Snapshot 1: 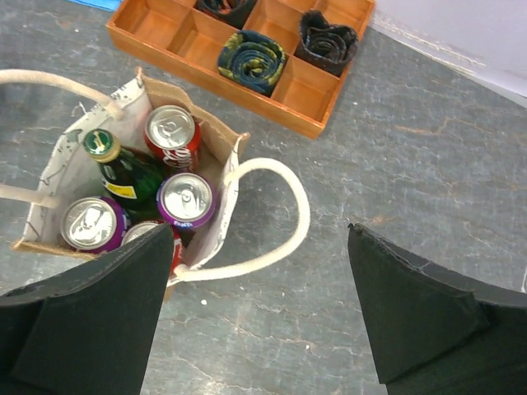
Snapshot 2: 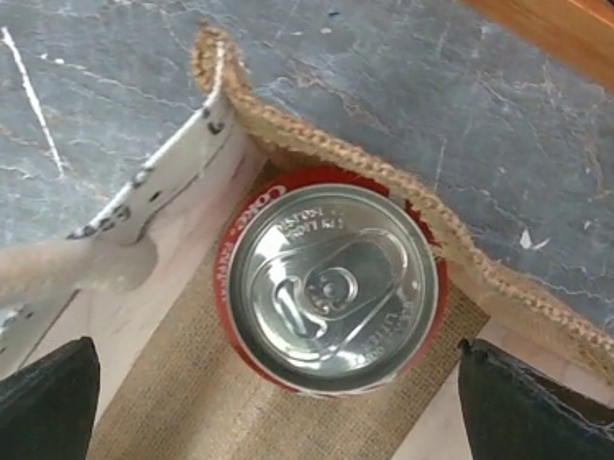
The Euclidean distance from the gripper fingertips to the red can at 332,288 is 1 inch.
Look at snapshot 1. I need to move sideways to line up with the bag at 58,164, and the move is 8 inches to the left.
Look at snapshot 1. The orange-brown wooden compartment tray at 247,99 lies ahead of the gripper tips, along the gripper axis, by 13 inches.
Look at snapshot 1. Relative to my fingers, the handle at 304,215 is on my right.
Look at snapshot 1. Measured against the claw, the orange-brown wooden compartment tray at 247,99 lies left.
